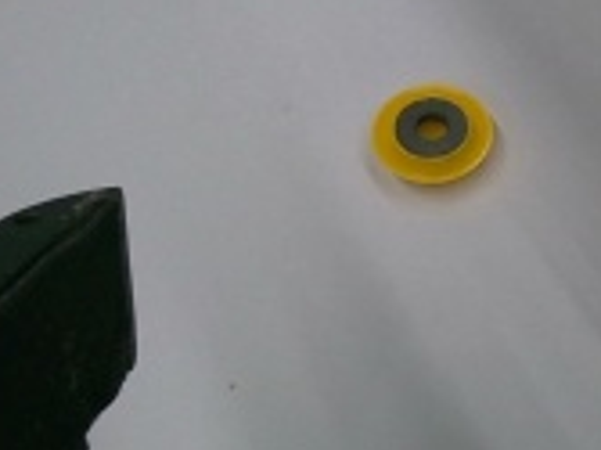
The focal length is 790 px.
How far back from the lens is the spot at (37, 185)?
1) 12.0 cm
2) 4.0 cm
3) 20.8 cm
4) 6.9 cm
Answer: 3
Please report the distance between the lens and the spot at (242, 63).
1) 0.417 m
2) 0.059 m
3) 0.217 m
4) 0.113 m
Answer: 3
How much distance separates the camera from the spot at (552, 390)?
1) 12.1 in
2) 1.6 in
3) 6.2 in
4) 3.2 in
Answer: 3
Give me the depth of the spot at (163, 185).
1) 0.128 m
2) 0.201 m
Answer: 2
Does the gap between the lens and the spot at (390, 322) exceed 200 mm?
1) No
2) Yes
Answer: 1
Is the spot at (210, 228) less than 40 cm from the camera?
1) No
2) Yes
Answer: 2
